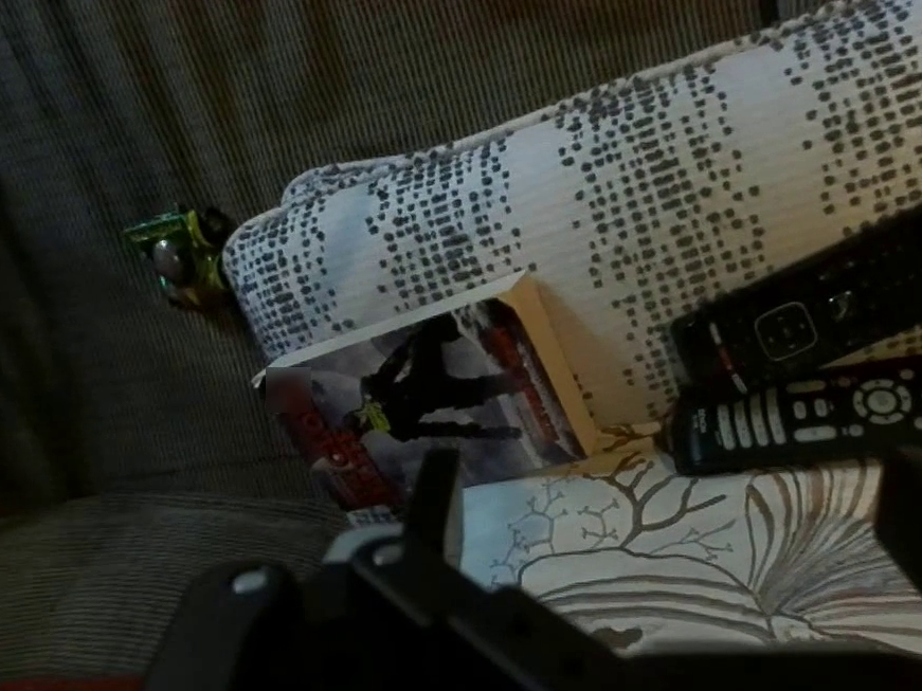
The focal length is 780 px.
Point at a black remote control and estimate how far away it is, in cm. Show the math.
Position in the image: (902, 271)
Edges: (817, 254), (860, 347)
Size in pixels = sqrt((860 - 817)^2 + (347 - 254)^2) = 102 px
Actual size: about 5.2 cm
Depth = focal length * actual size / size in pixels = 780 * 5.2 / 102 = 39.8 cm
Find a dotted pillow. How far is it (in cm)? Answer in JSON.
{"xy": [695, 174], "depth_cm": 39.4}
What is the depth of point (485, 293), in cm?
40.1
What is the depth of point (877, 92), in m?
0.378
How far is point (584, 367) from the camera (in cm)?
43.4
